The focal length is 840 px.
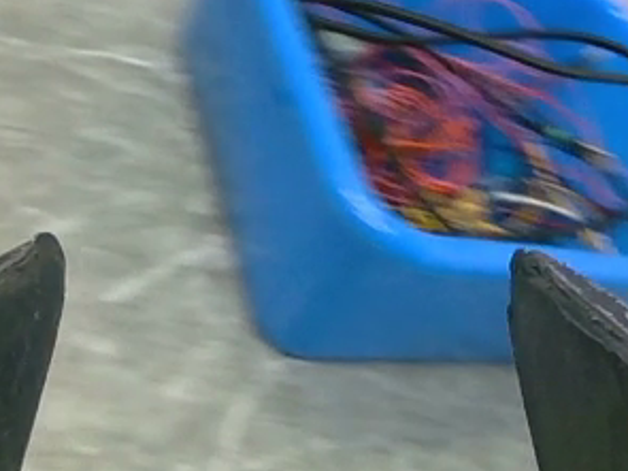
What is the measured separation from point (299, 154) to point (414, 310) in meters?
0.09

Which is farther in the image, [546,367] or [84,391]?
[84,391]

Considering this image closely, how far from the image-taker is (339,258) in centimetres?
35.5

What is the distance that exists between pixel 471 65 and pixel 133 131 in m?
0.25

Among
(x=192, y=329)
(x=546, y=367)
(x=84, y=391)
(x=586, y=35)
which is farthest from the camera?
(x=586, y=35)

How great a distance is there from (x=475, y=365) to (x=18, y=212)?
0.883 feet

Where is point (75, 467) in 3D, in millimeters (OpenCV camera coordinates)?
(-93, 90, 334)

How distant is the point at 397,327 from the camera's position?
1.357 ft

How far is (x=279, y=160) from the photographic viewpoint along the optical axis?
39.0 cm

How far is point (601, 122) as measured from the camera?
65.9cm

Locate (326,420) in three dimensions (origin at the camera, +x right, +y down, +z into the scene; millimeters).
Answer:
(6, 89, 412)

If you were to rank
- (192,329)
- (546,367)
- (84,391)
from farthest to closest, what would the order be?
(192,329), (84,391), (546,367)

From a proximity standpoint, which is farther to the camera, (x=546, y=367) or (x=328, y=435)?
(x=328, y=435)

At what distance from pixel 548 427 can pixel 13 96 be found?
38.1 centimetres

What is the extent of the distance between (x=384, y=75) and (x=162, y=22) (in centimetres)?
15.7

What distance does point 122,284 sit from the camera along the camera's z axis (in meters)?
0.40

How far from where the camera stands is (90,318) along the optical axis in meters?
0.38

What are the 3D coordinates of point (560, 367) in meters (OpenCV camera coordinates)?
(0.036, 0.019, 0.122)

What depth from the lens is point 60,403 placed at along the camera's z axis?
34.7 centimetres

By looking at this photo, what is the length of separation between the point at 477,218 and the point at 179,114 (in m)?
0.19

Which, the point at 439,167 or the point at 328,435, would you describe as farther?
the point at 439,167

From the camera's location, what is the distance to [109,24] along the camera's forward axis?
1.710 ft

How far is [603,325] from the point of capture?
0.11 m
